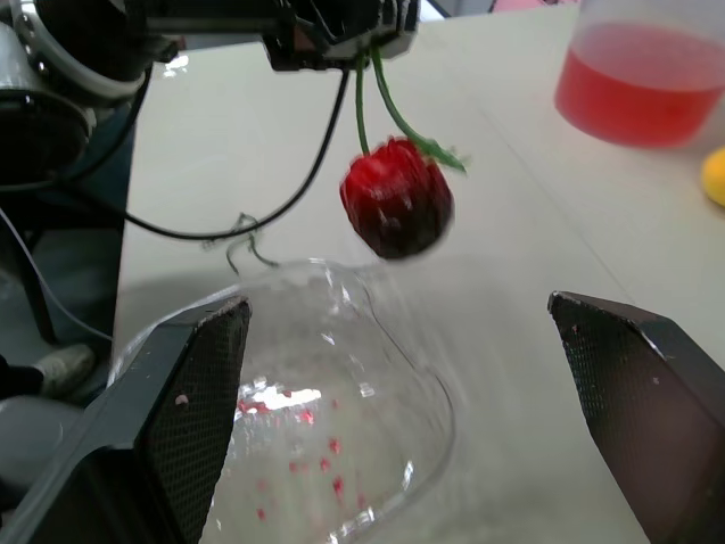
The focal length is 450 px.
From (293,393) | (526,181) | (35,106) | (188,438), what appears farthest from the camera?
(526,181)

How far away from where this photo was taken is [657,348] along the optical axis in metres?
0.067

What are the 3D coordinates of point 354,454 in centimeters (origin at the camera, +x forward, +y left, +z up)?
(27.1, 0.5, -11.1)

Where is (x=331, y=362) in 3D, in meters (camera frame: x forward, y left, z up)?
(0.311, 0.021, -0.063)

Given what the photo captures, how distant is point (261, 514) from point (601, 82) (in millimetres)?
485

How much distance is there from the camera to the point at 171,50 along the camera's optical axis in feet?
0.806

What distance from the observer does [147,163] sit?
0.461 meters

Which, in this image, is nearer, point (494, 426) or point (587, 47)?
point (494, 426)

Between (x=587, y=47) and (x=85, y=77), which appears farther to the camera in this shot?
(x=587, y=47)

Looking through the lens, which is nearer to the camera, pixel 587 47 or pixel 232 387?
pixel 232 387

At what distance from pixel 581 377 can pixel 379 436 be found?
20.7 centimetres

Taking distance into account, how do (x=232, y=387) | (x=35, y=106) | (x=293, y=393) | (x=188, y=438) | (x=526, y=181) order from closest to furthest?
1. (x=188, y=438)
2. (x=232, y=387)
3. (x=35, y=106)
4. (x=293, y=393)
5. (x=526, y=181)

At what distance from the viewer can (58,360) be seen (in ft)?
3.565

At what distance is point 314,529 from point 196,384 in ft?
0.704

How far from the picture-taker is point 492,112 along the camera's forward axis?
511 millimetres

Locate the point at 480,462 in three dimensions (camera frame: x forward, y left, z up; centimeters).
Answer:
(26.4, -7.0, -11.3)

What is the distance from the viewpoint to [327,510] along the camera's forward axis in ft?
0.821

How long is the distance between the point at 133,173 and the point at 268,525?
0.363m

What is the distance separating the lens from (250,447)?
0.275 metres

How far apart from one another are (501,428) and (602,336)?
0.714 feet

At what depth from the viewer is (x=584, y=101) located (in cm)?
47.2

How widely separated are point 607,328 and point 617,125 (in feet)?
1.542

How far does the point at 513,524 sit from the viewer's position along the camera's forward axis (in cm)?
24.4
